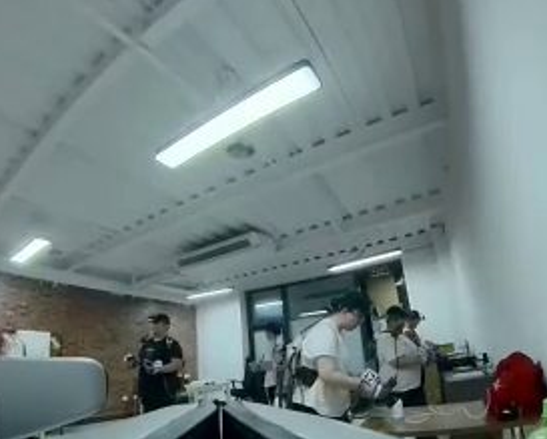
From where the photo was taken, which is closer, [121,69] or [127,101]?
[121,69]

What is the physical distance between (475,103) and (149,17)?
1864 mm

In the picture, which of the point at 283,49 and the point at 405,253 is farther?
the point at 405,253

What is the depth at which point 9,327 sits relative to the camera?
3176 mm

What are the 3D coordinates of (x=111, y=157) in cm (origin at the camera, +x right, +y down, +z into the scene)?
(-142.4, -58.6, 244.0)

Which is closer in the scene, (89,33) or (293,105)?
(89,33)

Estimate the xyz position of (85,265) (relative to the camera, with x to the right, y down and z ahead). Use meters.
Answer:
(-3.042, 0.712, 4.261)

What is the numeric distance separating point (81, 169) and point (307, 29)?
88.48 inches

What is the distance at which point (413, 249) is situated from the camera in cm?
494.7

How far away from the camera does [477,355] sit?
3.116 metres

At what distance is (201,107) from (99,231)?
263.5 centimetres

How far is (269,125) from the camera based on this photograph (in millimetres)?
2498

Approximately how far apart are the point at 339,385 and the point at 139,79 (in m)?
2.293

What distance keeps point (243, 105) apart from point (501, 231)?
1.786 metres

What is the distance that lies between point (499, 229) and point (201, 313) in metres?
4.739

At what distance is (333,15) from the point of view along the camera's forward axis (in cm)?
168.0

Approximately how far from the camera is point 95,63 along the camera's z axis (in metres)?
1.633

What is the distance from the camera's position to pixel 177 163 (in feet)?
6.707

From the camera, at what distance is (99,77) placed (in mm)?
1527

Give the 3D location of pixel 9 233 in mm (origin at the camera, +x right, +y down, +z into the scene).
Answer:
(-3541, 108, 3143)

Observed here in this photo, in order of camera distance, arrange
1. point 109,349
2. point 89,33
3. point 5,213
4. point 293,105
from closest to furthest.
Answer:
point 89,33
point 293,105
point 5,213
point 109,349

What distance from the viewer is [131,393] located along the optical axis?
4353 millimetres

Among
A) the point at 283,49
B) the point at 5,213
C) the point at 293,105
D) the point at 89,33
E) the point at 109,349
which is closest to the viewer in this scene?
the point at 89,33
